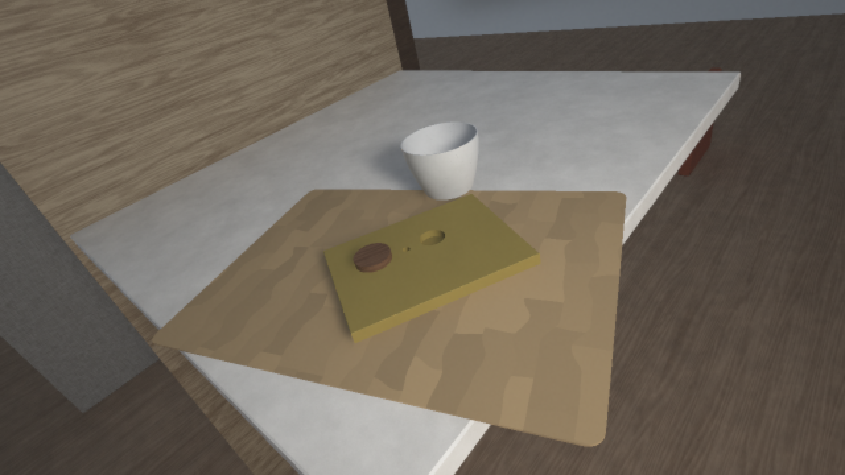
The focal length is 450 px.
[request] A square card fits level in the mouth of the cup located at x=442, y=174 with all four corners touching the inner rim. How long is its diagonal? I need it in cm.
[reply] 10 centimetres.
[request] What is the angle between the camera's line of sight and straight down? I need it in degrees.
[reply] 57°.
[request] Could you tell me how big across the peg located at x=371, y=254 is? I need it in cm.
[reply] 4 centimetres.
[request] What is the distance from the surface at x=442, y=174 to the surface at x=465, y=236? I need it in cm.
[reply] 10 centimetres.
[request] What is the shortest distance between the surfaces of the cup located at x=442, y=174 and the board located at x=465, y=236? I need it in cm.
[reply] 2 centimetres.
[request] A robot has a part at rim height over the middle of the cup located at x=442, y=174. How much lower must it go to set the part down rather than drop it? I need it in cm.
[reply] 7 centimetres.
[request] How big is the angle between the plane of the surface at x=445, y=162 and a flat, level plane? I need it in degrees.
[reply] 83°.
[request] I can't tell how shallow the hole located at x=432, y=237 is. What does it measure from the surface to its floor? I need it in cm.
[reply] 1 centimetre.
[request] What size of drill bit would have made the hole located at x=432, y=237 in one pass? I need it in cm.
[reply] 3 centimetres.
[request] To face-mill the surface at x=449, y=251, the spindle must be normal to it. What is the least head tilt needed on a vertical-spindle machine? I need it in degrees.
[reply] 0°.
